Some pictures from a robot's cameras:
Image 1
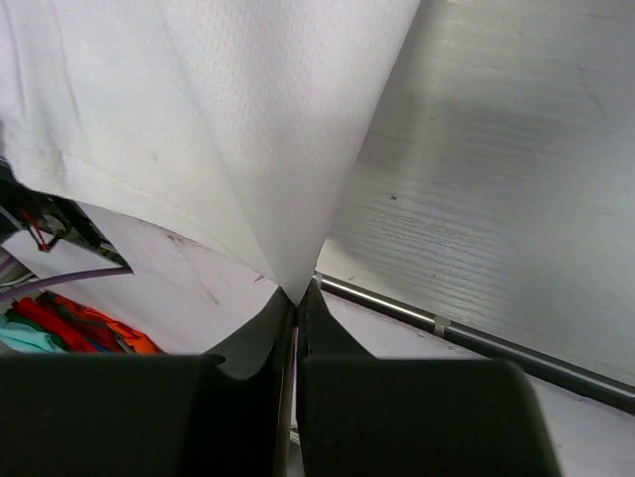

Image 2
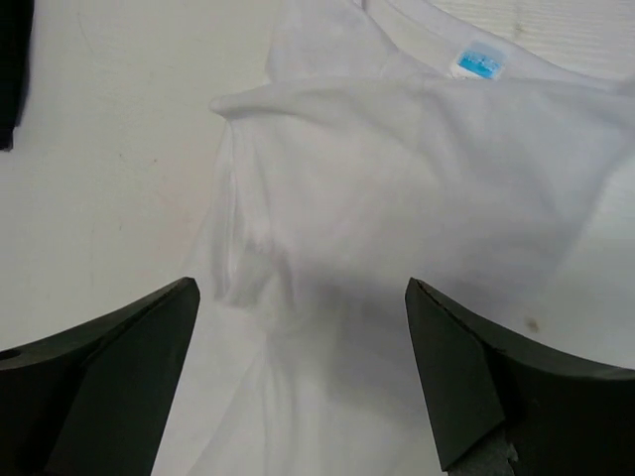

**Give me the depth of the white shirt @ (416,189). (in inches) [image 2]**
The white shirt @ (416,189) is at a depth of 9.1in.

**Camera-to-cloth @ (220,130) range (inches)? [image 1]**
The camera's distance to the cloth @ (220,130) comes out to 4.0in.

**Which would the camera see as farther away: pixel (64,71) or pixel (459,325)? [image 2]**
For pixel (64,71) versus pixel (459,325), the deeper object is pixel (64,71).

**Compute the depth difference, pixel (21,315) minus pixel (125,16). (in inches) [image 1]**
Along the optical axis, pixel (21,315) is offset behind pixel (125,16) by 21.0in.

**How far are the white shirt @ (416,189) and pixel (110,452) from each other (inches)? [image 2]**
Going straight from the white shirt @ (416,189) to pixel (110,452) covers 7.7in.

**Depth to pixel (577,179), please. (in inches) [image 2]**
The camera sees pixel (577,179) at a depth of 7.9in.

